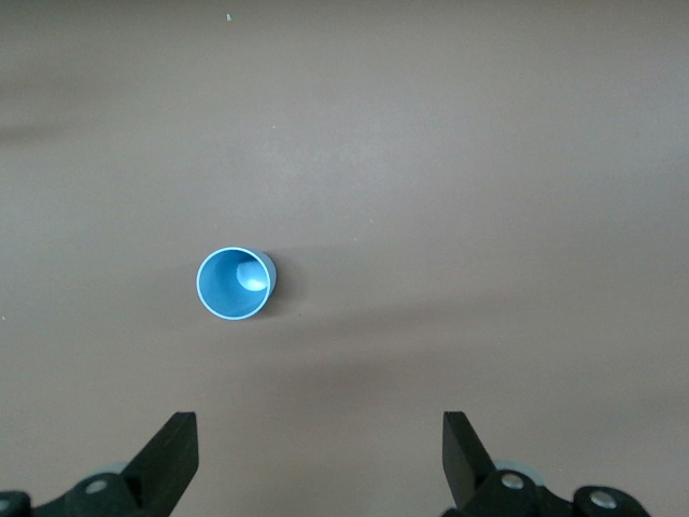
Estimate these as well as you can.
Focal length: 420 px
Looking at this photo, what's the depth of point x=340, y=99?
Point x=340, y=99 sits about 516 millimetres away.
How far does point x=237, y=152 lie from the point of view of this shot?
I'd estimate 523 millimetres.
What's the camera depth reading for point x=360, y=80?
Its depth is about 513 millimetres.
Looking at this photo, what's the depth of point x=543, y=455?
The camera is 577 millimetres from point x=543, y=455.
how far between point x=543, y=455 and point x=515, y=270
Straight line: 265 millimetres.
